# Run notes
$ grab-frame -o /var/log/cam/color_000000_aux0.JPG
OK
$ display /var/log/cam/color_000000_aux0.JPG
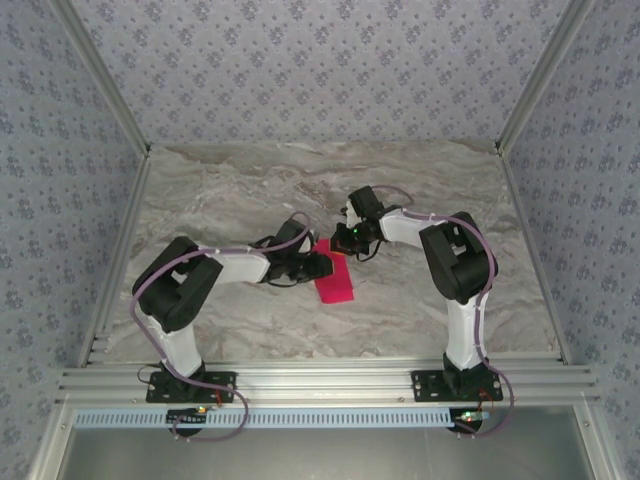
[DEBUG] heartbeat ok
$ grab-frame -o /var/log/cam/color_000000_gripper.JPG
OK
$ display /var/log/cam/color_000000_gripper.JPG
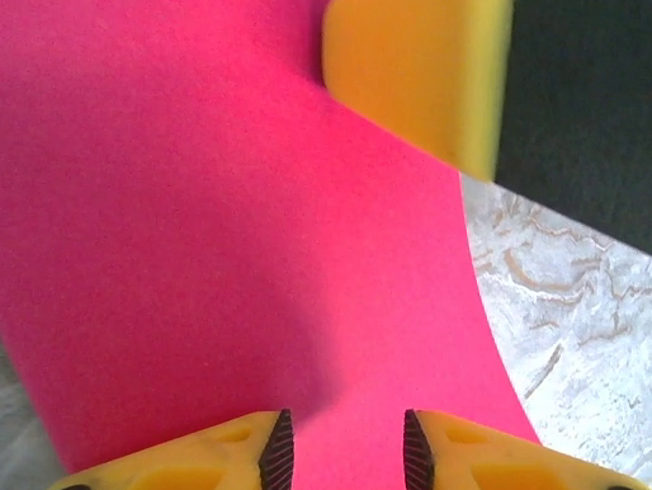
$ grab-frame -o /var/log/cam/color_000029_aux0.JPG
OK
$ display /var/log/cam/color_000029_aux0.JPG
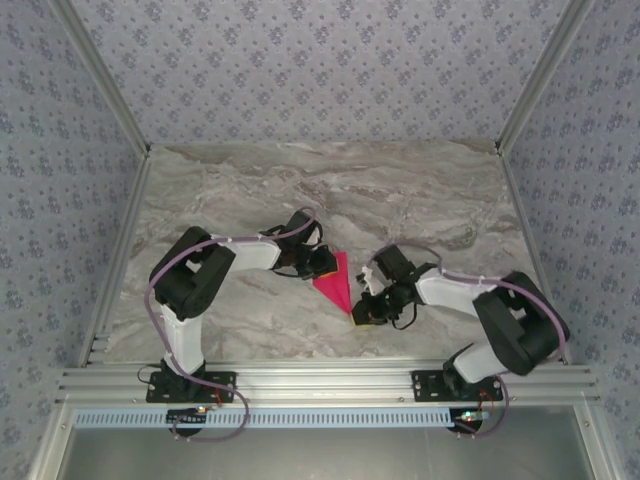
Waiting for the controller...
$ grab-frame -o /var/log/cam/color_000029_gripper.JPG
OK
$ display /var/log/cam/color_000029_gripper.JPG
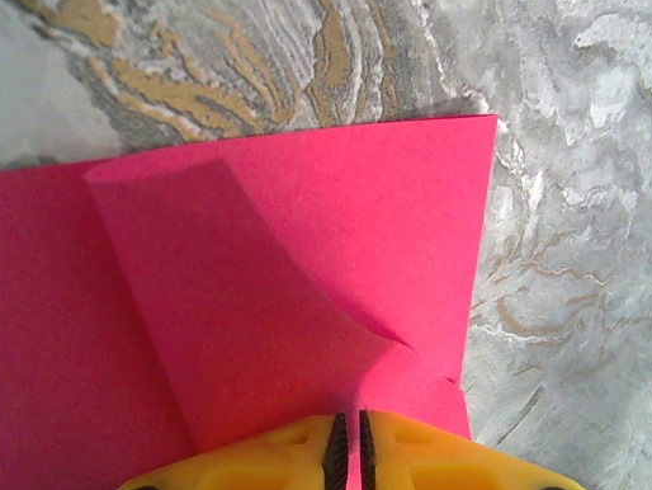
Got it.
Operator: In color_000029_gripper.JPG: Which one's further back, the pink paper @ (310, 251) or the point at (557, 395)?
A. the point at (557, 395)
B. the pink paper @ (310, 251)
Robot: A.
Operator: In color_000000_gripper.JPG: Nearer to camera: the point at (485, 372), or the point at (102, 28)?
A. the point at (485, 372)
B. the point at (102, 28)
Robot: B.
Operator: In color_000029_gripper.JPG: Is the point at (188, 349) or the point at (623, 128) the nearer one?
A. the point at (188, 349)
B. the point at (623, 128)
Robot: A.
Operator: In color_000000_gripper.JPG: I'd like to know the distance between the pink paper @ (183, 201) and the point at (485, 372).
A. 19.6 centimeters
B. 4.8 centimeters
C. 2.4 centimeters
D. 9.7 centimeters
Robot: D.
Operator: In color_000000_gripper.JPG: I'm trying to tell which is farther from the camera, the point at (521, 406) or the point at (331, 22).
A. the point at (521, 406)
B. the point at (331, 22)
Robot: A.
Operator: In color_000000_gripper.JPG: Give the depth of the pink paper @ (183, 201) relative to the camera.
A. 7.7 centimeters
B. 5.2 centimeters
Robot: A.
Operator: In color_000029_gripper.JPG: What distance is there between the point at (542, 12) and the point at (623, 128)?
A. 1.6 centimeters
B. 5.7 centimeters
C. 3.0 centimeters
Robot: B.
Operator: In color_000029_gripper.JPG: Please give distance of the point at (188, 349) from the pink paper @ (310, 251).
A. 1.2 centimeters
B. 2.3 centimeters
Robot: B.
